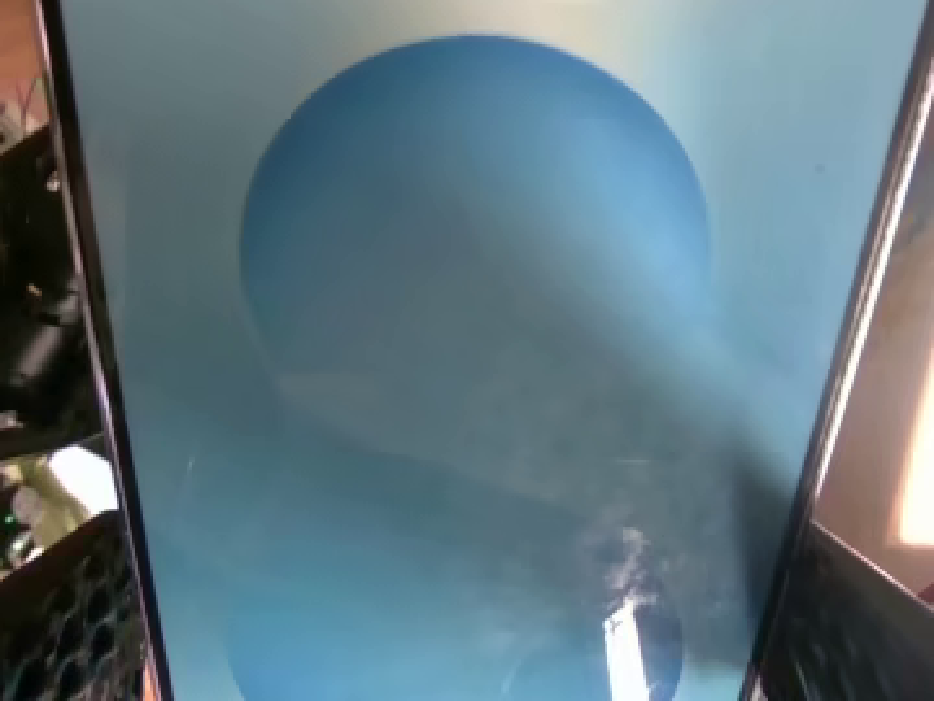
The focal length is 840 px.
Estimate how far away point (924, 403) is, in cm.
213.6
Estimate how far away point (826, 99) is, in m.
0.068
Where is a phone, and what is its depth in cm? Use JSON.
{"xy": [494, 42], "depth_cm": 6.6}
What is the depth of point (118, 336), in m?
0.077
